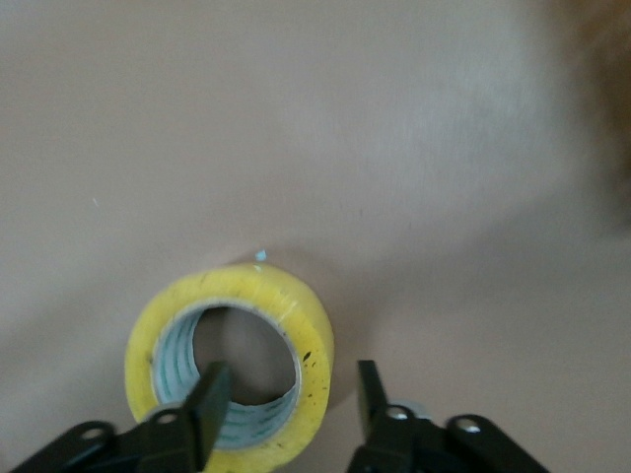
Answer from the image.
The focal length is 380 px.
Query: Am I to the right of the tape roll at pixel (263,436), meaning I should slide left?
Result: Yes
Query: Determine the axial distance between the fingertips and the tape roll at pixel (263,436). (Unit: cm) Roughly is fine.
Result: 2 cm
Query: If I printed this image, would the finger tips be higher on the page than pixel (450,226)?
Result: No
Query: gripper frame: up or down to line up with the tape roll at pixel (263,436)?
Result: Down
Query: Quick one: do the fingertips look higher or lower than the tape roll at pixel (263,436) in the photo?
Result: Higher
